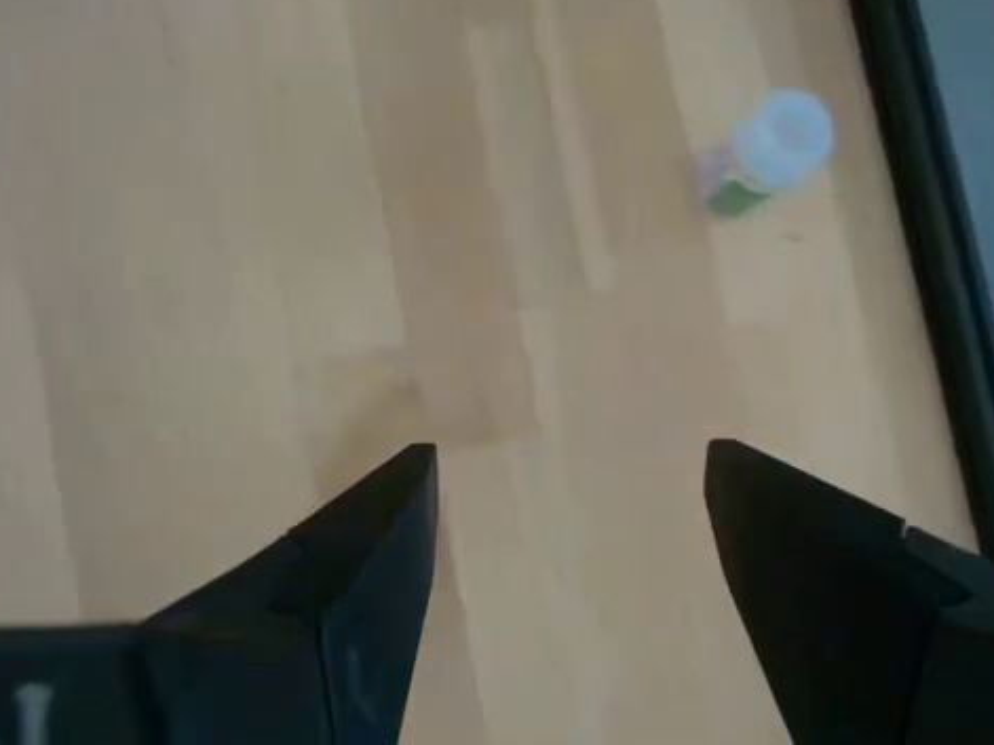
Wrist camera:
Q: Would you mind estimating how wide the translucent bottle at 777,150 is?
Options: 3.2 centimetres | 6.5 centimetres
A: 3.2 centimetres
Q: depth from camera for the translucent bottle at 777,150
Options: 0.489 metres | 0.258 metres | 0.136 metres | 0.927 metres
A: 0.258 metres
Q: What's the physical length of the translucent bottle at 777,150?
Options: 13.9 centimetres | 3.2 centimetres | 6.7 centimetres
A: 6.7 centimetres
